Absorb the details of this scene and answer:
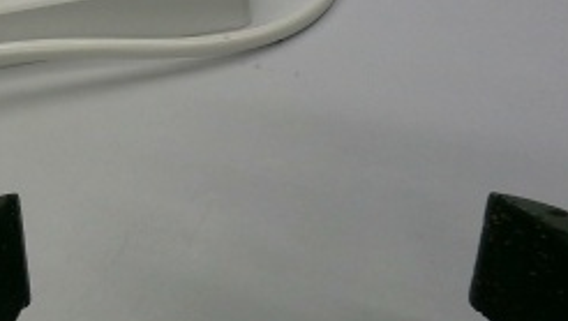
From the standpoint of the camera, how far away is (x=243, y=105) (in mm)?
171

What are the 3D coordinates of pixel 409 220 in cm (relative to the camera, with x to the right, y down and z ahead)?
(3.3, 1.6, 14.2)

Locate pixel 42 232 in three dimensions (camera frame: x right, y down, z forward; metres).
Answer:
(-0.071, 0.021, 0.138)

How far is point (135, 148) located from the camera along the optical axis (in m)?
0.16

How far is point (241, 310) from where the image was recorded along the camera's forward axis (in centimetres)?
12.4

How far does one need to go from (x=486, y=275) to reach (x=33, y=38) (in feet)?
0.55

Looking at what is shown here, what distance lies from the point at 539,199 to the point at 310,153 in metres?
0.06

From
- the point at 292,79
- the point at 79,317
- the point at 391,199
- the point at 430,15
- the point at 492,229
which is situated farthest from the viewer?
the point at 430,15

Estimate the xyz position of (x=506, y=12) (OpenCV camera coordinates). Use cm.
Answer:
(8.0, -5.4, 20.1)

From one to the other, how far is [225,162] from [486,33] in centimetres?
10.7

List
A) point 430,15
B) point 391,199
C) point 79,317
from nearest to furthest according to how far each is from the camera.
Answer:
point 79,317, point 391,199, point 430,15

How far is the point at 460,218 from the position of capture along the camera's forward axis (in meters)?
0.14

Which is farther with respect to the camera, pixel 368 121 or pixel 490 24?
pixel 490 24

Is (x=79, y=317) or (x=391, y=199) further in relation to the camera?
(x=391, y=199)

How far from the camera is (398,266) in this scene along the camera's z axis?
0.438 ft

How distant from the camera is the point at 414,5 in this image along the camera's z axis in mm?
205

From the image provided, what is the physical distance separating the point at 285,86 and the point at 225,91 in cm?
2.1

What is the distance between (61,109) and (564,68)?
0.17 meters

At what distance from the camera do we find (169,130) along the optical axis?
16.3cm

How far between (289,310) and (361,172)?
4.9 centimetres

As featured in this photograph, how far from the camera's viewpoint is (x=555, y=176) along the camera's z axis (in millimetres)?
153

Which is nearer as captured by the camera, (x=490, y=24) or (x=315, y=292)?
(x=315, y=292)

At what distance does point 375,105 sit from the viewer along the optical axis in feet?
0.56
